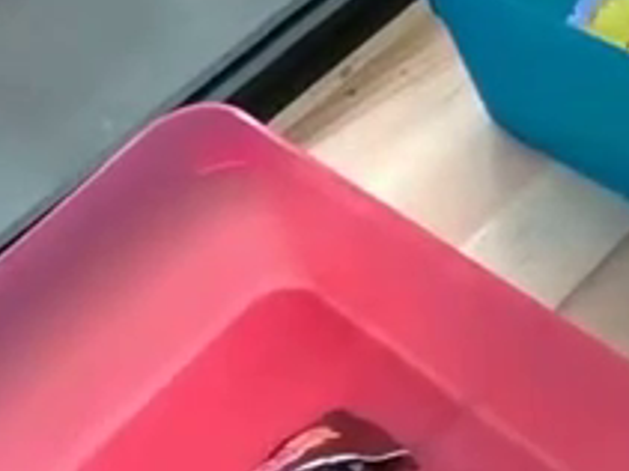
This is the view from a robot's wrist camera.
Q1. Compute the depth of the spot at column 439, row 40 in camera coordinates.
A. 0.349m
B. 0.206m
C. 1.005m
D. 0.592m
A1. A

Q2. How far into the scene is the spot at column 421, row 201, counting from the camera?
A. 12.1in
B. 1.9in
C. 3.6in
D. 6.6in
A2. A

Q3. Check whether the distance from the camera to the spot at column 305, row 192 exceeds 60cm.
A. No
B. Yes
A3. A

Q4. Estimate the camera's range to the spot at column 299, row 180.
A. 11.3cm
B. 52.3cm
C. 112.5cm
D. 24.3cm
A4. D

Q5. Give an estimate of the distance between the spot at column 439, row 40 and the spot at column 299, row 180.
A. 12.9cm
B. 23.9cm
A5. A

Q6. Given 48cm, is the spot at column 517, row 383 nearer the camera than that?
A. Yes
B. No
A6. A

